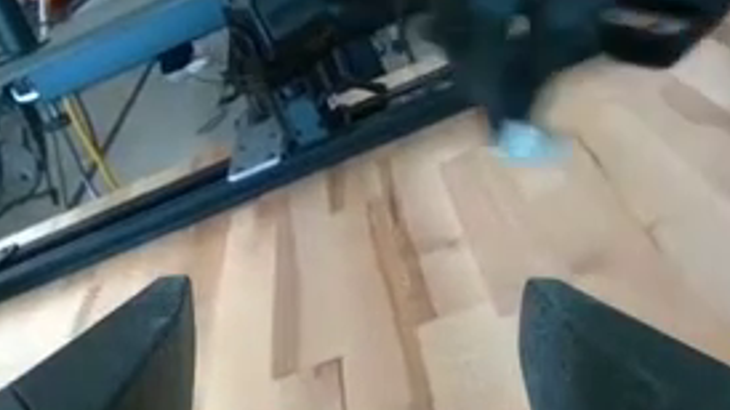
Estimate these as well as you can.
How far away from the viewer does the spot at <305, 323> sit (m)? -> The camera is 0.527 m from the spot at <305, 323>.
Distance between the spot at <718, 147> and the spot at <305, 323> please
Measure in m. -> Approximately 0.262 m.
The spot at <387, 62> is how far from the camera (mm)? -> I'd estimate 776 mm.
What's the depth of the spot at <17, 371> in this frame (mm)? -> It's 627 mm away.
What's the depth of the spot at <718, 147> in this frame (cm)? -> 51.7 cm or so.
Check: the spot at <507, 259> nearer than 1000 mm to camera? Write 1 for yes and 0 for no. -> 1
